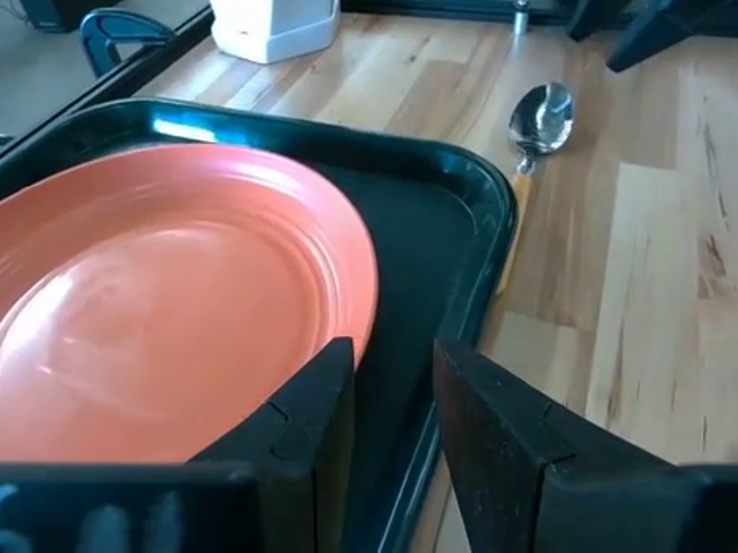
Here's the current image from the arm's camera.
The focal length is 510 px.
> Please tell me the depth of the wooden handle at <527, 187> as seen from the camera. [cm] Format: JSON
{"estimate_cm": 32.4}
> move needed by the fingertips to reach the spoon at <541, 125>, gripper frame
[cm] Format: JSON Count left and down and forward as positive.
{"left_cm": -11.2, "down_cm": -3.2, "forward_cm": 25.1}
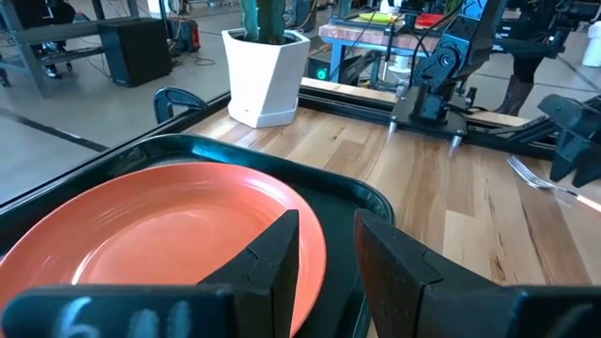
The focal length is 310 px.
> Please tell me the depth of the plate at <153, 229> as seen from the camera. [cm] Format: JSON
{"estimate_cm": 30.2}
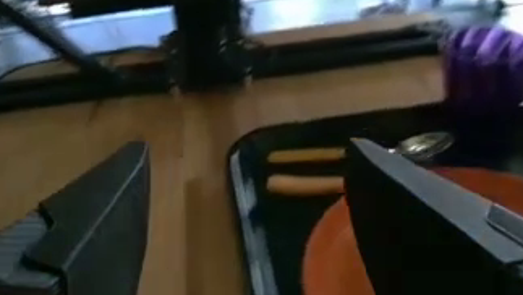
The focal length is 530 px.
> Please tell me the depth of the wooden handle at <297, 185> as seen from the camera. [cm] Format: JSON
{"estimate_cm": 53.2}
